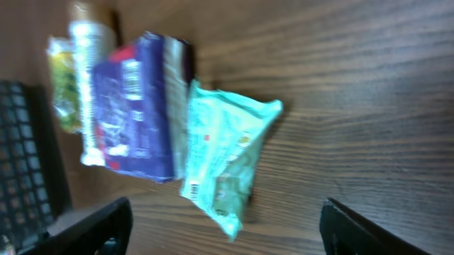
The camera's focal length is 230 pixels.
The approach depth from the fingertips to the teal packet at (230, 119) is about 0.086 m.
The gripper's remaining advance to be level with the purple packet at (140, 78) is 0.117 m.
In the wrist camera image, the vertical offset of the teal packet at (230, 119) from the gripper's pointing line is 0.005 m up.
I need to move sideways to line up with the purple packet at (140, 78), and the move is 0.070 m left.
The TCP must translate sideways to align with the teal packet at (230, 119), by 0.004 m right.
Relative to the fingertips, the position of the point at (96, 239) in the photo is lower.
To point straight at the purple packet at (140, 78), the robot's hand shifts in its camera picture up.
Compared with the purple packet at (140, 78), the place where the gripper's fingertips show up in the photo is lower.
